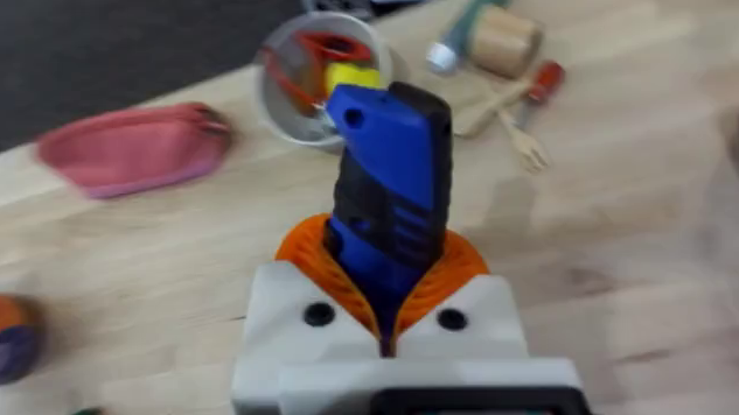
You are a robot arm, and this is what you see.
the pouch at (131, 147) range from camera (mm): 506
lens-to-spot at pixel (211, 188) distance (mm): 542
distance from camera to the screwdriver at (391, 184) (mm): 159
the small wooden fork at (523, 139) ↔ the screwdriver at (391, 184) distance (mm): 331
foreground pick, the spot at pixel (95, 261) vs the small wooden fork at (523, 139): small wooden fork at (523, 139)
